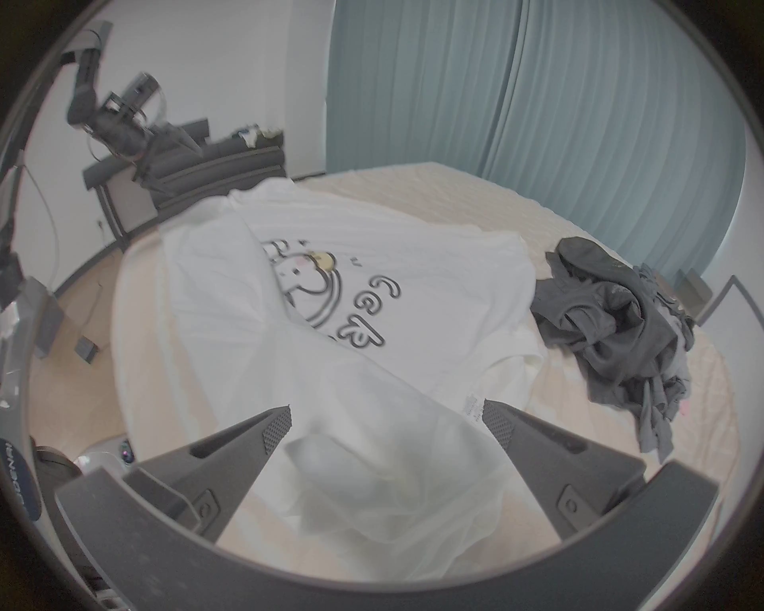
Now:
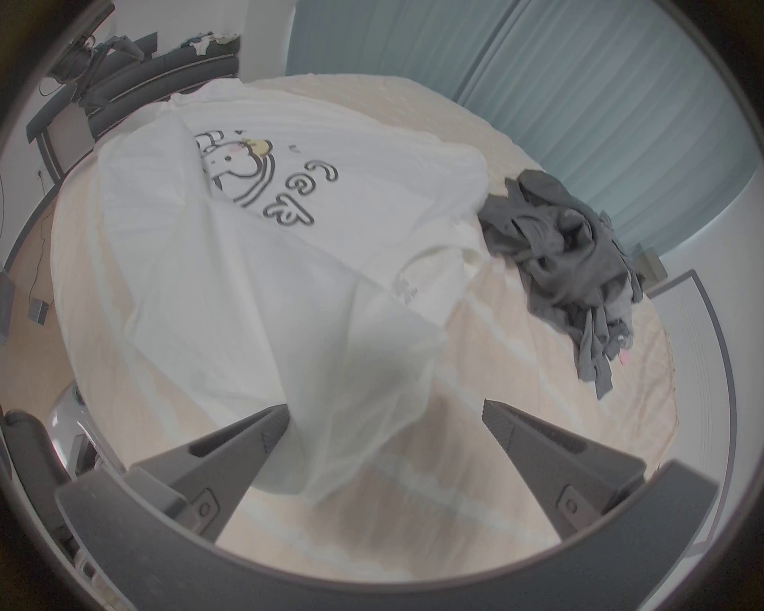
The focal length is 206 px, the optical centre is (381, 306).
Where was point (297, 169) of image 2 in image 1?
[363, 286]
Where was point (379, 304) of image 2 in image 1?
[457, 432]
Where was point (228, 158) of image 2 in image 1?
[296, 271]
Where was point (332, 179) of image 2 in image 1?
[396, 296]
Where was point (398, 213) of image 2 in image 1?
[459, 326]
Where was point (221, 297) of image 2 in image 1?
[310, 429]
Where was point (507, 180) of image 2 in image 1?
[548, 254]
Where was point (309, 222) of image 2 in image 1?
[381, 343]
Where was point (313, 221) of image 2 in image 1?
[384, 342]
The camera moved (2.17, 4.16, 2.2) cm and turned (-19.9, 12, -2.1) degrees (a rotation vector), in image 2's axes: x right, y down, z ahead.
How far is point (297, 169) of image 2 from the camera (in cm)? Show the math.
Same point in image 1: (363, 286)
Lens distortion: too large to triangulate
Depth: about 18.4 cm
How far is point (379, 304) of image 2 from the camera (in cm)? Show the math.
Same point in image 1: (457, 432)
Lens distortion: too large to triangulate
Depth: about 13.6 cm
